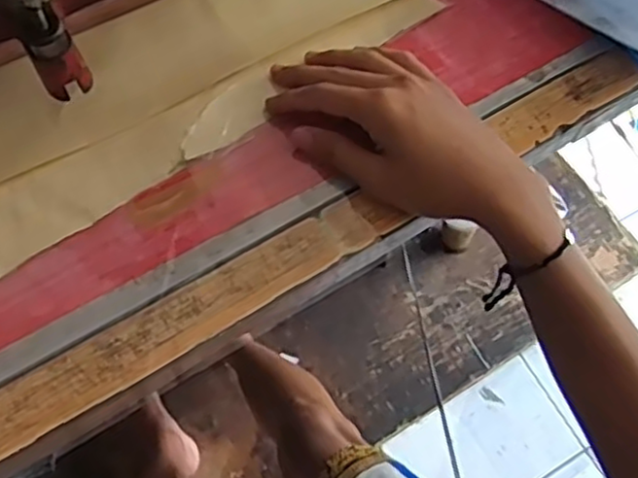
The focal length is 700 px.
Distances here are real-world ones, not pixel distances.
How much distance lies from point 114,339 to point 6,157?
13.6cm

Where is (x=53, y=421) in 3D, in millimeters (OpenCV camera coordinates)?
(-132, 89, 371)

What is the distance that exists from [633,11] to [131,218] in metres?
0.349

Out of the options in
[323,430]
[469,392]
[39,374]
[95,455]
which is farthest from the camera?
[469,392]

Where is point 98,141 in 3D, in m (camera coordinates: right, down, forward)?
(-0.135, -0.061, 0.432)

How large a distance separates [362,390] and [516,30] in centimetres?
88.4

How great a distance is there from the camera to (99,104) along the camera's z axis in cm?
44.0

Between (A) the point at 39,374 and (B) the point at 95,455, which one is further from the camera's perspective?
(B) the point at 95,455

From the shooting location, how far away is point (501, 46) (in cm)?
45.5

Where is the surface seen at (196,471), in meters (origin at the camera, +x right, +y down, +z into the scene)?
(-0.191, 0.363, 1.182)

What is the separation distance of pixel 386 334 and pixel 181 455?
395mm

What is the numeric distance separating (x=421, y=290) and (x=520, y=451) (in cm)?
31.7

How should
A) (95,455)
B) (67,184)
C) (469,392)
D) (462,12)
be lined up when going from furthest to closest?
(469,392) → (95,455) → (462,12) → (67,184)

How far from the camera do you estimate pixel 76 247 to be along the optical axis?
1.321ft

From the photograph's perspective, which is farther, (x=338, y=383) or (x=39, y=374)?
(x=338, y=383)

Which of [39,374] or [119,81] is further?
[119,81]

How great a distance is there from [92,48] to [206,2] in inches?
3.34

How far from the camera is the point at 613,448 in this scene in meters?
0.409

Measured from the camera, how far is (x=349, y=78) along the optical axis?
0.410 metres

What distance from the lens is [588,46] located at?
44.8 centimetres

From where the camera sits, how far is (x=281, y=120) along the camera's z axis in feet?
1.429

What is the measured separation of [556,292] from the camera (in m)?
0.388

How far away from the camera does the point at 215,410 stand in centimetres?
122.4
